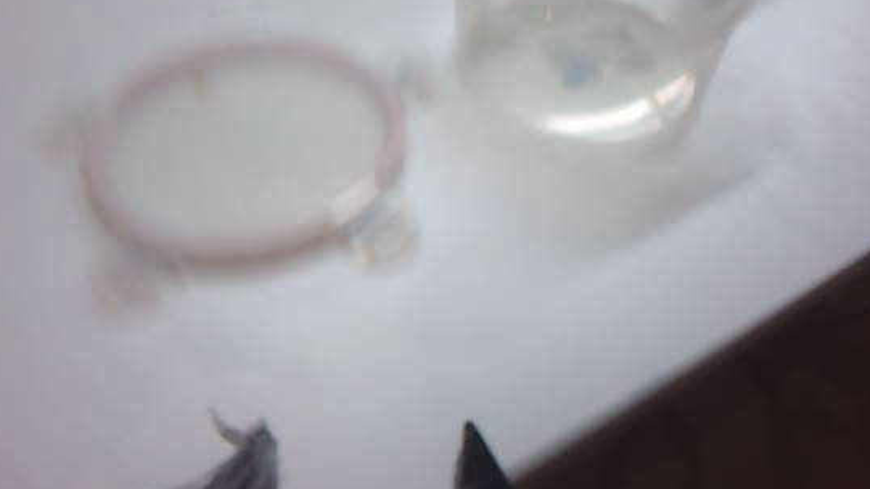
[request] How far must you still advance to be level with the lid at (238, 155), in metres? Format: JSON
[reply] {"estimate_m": 0.262}
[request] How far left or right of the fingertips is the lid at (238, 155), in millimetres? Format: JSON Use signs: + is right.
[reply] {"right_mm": -96}
